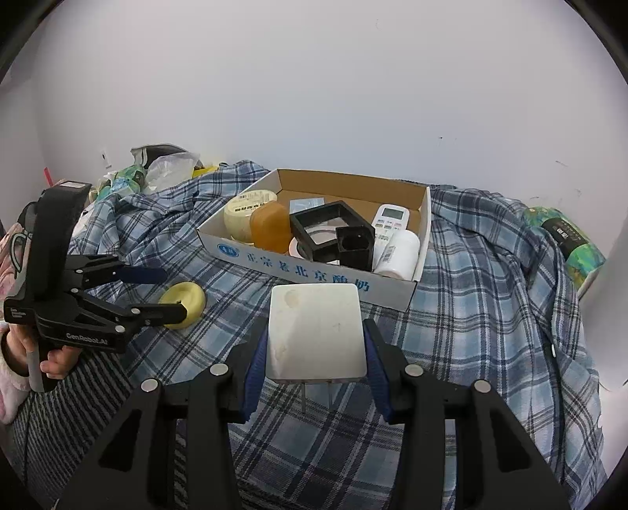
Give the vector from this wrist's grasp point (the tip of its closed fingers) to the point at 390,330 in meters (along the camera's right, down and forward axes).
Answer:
(0.062, 0.019, 0.057)

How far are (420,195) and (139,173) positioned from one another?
0.56 m

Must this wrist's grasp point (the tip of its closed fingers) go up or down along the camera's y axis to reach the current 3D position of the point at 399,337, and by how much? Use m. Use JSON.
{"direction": "down", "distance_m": 0.024}

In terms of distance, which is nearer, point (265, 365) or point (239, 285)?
point (265, 365)

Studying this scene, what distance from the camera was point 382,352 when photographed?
0.09 metres

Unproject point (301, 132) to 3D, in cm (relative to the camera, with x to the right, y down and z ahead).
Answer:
(-2.1, -24.2, 40.4)

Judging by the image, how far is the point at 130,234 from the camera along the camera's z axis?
12.64 inches

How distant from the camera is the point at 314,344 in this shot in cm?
10.4

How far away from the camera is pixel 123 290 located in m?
0.23

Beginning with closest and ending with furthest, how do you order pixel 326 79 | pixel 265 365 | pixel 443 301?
pixel 265 365, pixel 443 301, pixel 326 79

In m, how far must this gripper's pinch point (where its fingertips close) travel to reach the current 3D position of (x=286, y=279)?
0.12

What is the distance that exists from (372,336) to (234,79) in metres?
0.50

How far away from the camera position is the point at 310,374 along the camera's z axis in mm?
97

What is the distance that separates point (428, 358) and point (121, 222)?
0.47m

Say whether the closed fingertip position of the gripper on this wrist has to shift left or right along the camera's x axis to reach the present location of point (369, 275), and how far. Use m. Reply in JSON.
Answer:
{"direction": "right", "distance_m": 0.043}

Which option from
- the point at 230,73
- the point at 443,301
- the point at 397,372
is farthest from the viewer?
the point at 230,73

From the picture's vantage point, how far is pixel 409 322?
7.42 inches

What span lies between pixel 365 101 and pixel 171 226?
37.4 centimetres

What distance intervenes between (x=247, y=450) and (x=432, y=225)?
1.038 ft

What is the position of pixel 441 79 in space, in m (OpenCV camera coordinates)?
(0.198, -0.282, 0.251)

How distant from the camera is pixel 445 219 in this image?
0.29 metres

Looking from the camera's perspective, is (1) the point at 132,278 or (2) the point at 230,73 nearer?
(1) the point at 132,278

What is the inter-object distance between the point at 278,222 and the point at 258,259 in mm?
41

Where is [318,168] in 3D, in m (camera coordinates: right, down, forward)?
(0.012, -0.181, 0.442)

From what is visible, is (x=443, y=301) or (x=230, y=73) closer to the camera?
(x=443, y=301)

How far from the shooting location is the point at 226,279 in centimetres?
25.1

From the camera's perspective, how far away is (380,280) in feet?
0.60
